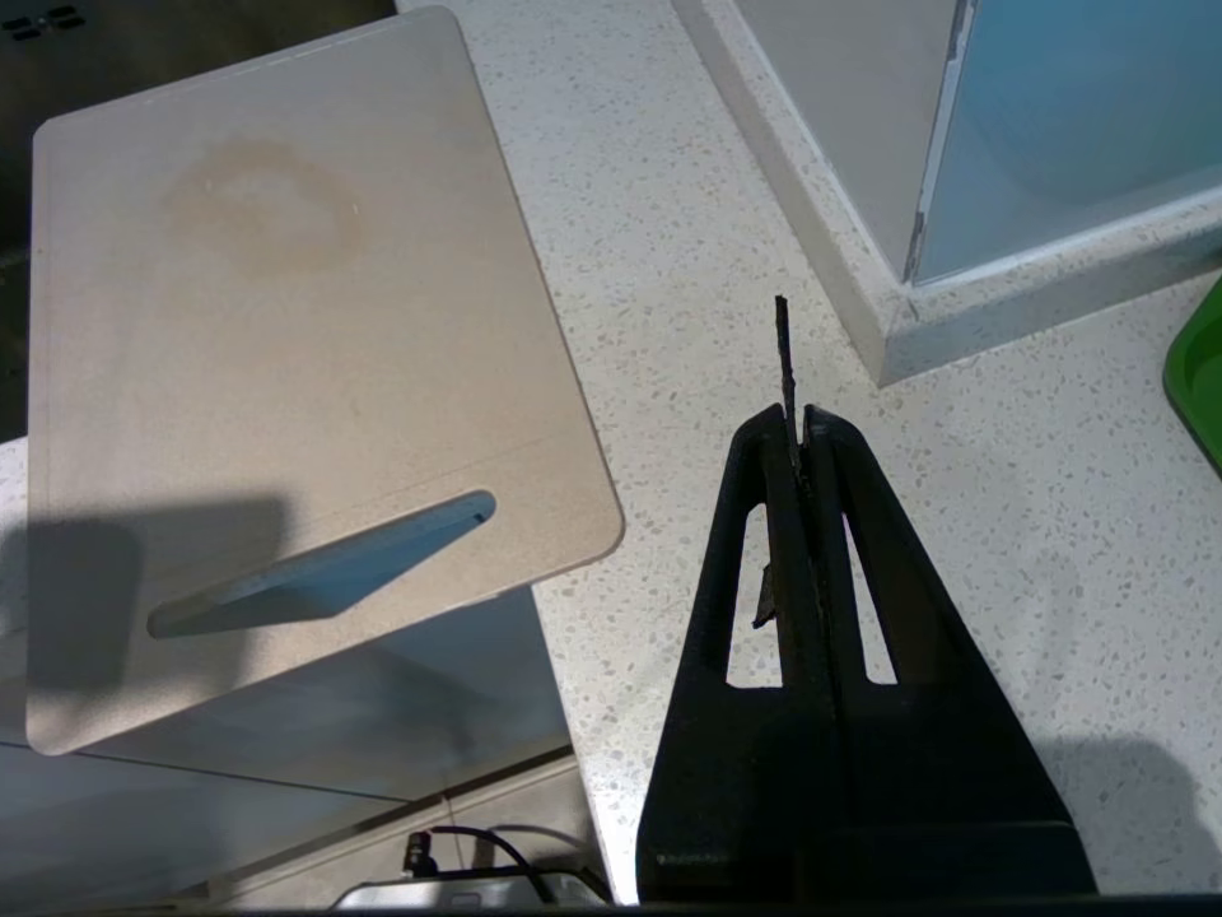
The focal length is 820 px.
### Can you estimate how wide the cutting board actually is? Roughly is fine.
about 0.25 m

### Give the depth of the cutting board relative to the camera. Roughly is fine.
about 0.40 m

